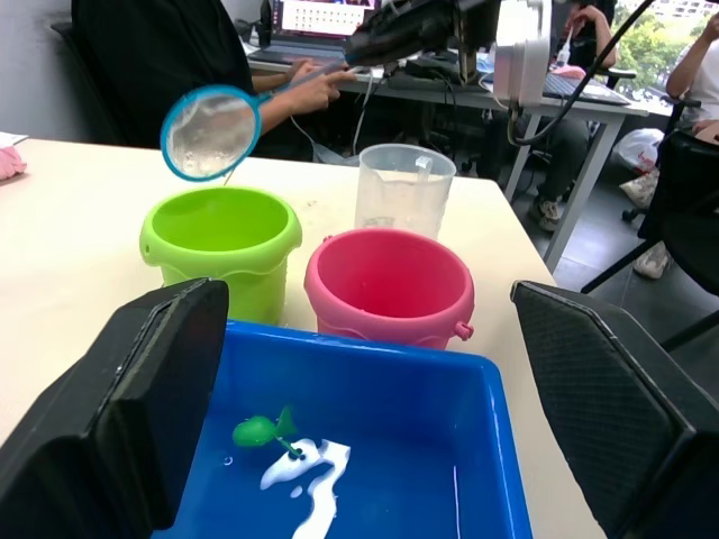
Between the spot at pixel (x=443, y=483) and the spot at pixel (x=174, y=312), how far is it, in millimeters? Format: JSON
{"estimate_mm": 217}

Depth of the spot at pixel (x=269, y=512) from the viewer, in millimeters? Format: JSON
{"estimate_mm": 225}

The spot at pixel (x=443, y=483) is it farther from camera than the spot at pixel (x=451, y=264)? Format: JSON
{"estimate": false}

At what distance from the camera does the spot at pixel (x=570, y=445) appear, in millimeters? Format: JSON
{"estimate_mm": 76}

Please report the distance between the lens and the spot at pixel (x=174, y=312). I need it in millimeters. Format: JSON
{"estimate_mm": 69}

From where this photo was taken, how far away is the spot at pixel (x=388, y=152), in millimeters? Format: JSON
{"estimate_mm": 382}

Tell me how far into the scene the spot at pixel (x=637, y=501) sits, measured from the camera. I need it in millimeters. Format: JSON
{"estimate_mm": 62}

